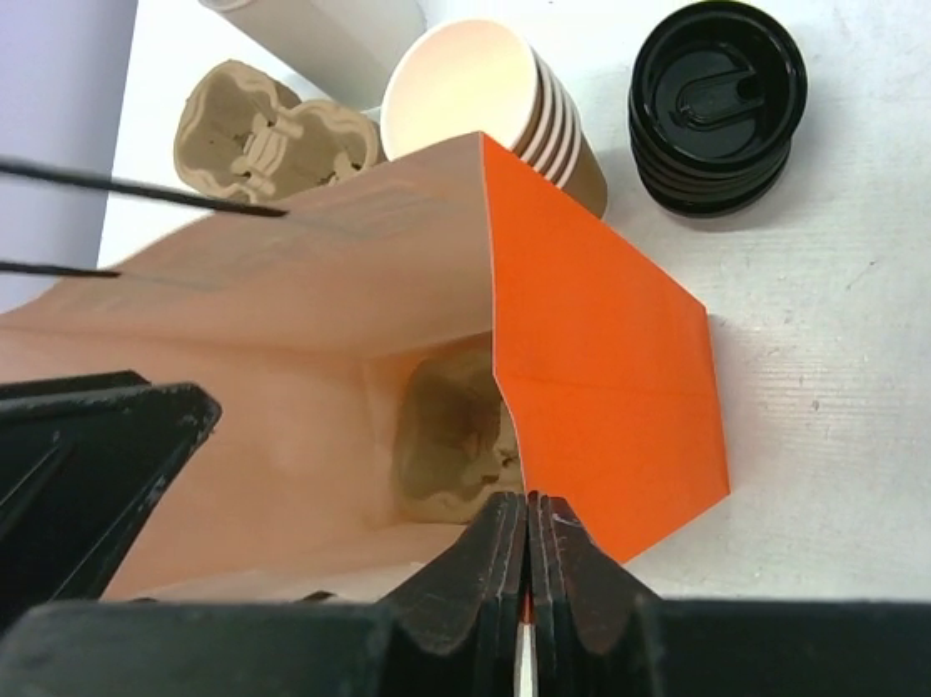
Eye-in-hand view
Question: If the white cylinder at pixel (346, 45) stays put and the black lid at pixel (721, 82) is nudged so they touch, which way is the black lid nudged, left or right, as the camera sees it?
Answer: left

Question: Split the photo with one vertical cut so the white cylinder at pixel (346, 45) and the black lid land in different parts: is the black lid in the right or left part?
Answer: right

